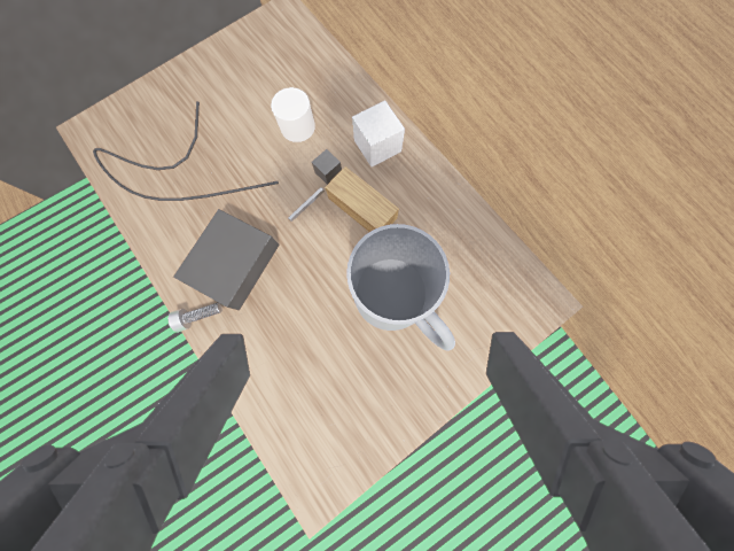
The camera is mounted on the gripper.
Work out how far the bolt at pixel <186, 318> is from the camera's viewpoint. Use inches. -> 12.9 inches
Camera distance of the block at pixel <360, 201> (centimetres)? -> 34.2 centimetres
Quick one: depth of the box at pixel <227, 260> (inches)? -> 12.8 inches
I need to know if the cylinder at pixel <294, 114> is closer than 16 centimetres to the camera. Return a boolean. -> false
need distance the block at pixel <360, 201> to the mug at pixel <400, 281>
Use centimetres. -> 9.8 centimetres
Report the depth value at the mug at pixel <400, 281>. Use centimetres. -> 34.5 centimetres
